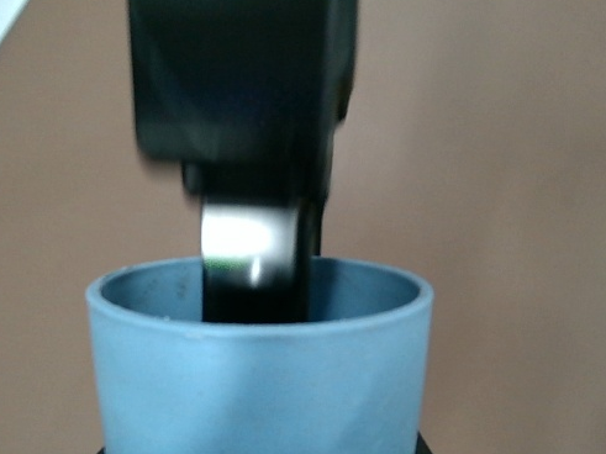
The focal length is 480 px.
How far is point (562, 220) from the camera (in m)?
0.602
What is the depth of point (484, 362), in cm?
56.3
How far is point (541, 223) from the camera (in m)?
0.600
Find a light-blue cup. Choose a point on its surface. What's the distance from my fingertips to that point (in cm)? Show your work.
Where the fingertips would meet: at (272, 443), depth ~ 16.4 cm
Light-blue cup: at (258, 439), depth ~ 8.4 cm
Forward = object depth - fingertip depth = 8.4 - 16.4 = -8.0 cm
Right of the fingertips ~ 0.3 cm
Down from the fingertips ~ -3.1 cm
Straight-line distance = sqrt(forward**2 + right**2 + down**2) = sqrt((-8.0)**2 + 0.3**2 + (-3.1)**2) = 8.6 cm
